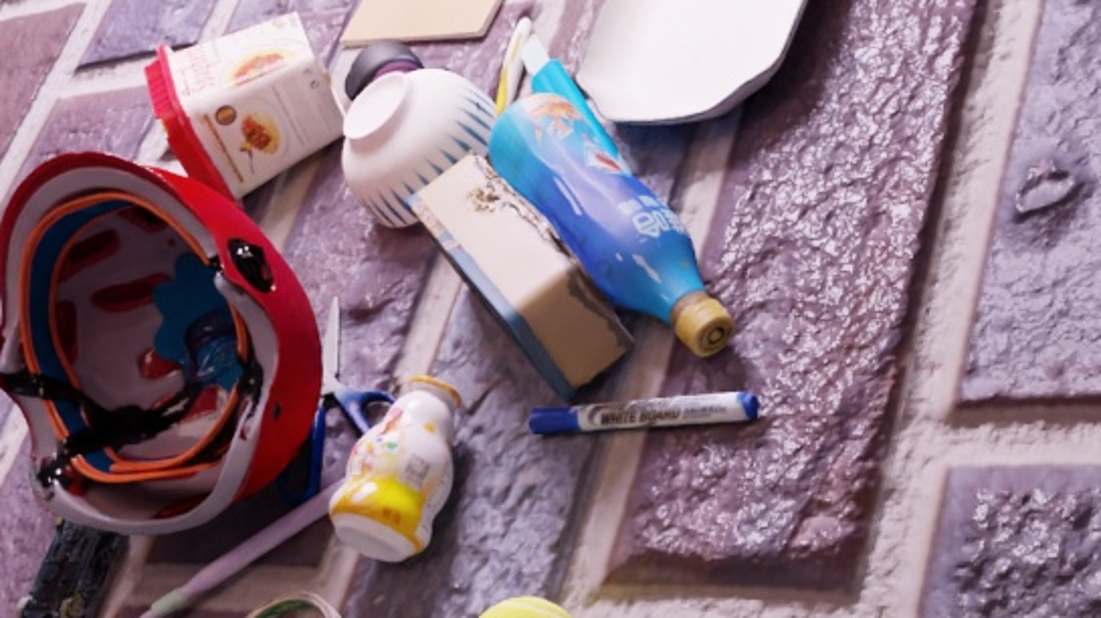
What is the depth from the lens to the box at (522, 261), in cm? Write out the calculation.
Opposite edges: (445, 172), (603, 373)
Real size across the line of sight ≈ 15.6 cm
Size in the image = √((603 − 445)² + (373 − 172)²) = 256 px
Focal length ≈ 1850 px
Depth = focal length × real size / size in the image = 1850 × 15.6 / 256 = 112.7 cm
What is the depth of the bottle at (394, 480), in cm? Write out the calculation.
Opposite edges: (441, 380), (362, 556)
Real size across the line of sight ≈ 11.5 cm
Size in the image = √((441 − 362)² + (556 − 380)²) = 193 px
Depth = focal length × real size / size in the image = 1850 × 11.5 / 193 = 110.2 cm
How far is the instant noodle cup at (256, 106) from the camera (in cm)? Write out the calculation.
Opposite edges: (168, 143), (329, 73)
Real size across the line of sight ≈ 13.2 cm
Size in the image = √((329 − 168)² + (143 − 73)²) = 176 px
Depth = focal length × real size / size in the image = 1850 × 13.2 / 176 = 138.8 cm
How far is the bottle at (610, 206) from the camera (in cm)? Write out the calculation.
Opposite edges: (514, 100), (711, 356)
Real size across the line of sight ≈ 19.6 cm
Size in the image = √((711 − 514)² + (356 − 100)²) = 323 px
Depth = focal length × real size / size in the image = 1850 × 19.6 / 323 = 112.3 cm
